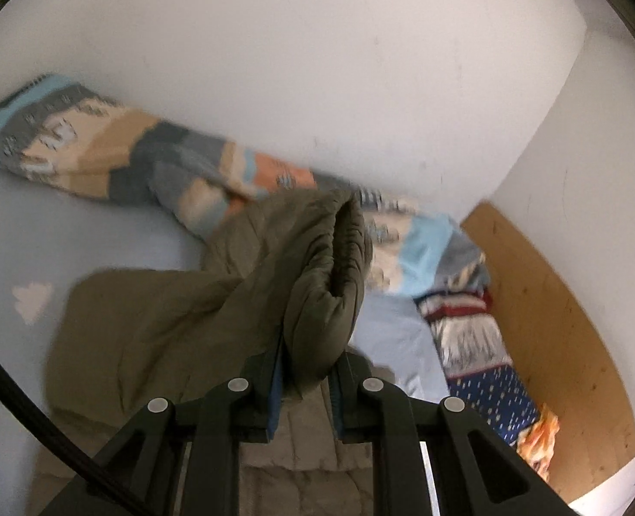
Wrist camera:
1. Roughly how much farther back than point (377, 67) is point (438, 147) in cm?
Around 21.3 centimeters
2. the depth at point (408, 64) in cm?
Around 72.8 centimeters
3. Could you tell me how far apart point (408, 64) and point (286, 87) really are in cm?
Around 44.9 centimeters
4. Point (265, 388) closer than point (286, 87)? True or false?
True
5. Range to point (461, 92) in cm?
Around 78.7 centimeters
6. Range to point (500, 279) in cm?
Around 92.0 centimeters
